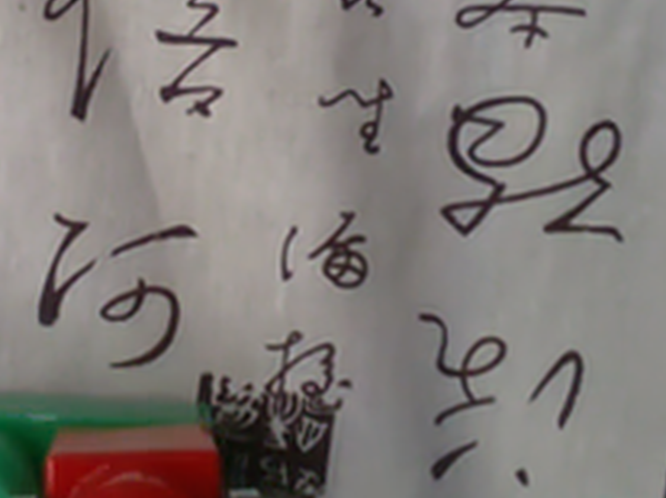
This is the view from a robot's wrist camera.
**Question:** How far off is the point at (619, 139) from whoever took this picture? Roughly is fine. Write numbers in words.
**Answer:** Thirty-four centimetres.

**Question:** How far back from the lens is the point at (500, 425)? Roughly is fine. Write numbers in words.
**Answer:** Thirty-three centimetres.

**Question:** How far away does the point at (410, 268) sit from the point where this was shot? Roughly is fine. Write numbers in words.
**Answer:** Thirty-three centimetres.

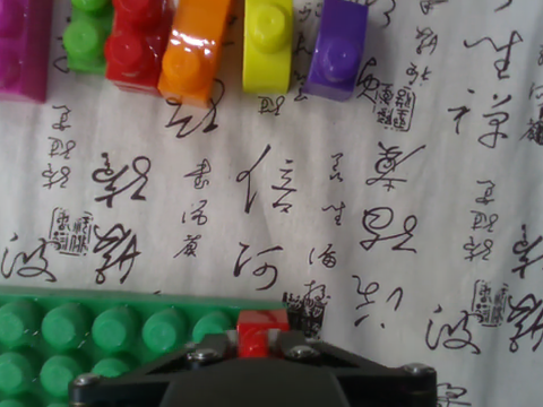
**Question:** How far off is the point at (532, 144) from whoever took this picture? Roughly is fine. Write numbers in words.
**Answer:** Thirty-seven centimetres.

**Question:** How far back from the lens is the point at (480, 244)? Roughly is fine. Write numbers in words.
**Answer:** Thirty-seven centimetres.

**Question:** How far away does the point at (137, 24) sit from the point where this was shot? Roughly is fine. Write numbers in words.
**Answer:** Thirty-one centimetres.

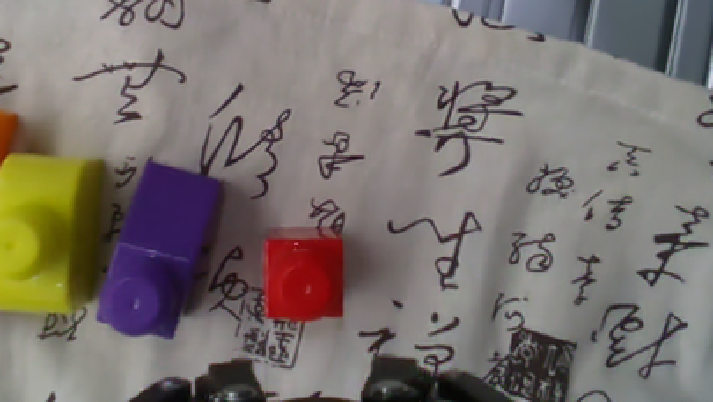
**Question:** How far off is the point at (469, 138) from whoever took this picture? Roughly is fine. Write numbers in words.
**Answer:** Thirty-five centimetres.

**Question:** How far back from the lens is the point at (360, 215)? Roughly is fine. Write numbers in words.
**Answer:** Thirty-five centimetres.

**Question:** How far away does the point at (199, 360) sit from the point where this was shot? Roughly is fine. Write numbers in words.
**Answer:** Thirty-five centimetres.

